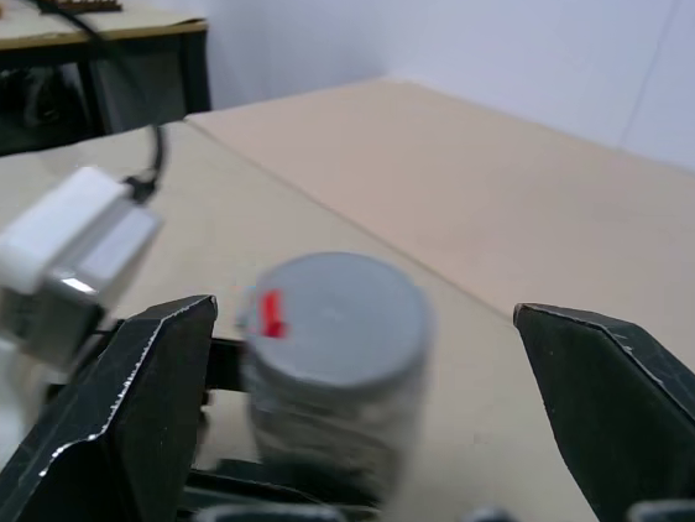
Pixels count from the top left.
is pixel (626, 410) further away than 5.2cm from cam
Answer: yes
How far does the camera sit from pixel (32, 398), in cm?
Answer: 14.0cm
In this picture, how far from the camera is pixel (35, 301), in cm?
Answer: 11.8cm
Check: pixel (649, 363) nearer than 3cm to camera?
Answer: no
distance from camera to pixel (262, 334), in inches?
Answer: 5.8in
